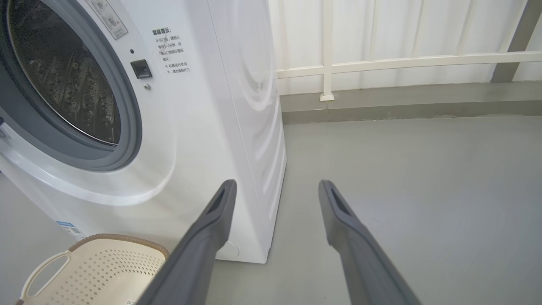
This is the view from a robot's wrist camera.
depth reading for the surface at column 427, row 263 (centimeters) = 43
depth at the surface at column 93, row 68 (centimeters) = 61
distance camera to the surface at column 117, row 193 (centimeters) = 43
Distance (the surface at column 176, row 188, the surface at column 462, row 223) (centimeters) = 65
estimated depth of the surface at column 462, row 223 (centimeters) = 49
